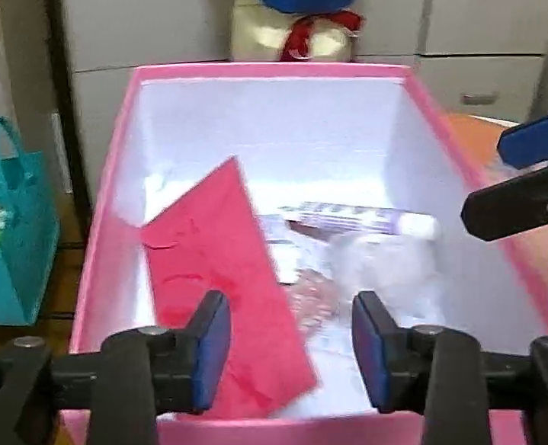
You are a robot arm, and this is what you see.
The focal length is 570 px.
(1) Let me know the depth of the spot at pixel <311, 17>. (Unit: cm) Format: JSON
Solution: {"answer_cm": 81.8}
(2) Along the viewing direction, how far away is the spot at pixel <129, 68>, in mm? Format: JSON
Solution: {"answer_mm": 1021}
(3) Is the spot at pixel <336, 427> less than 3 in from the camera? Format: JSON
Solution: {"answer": false}
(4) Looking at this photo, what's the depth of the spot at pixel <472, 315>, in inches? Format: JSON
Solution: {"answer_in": 12.2}
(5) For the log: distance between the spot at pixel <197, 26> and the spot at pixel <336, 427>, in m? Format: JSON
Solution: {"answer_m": 0.931}
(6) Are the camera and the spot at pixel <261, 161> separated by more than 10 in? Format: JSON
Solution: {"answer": true}
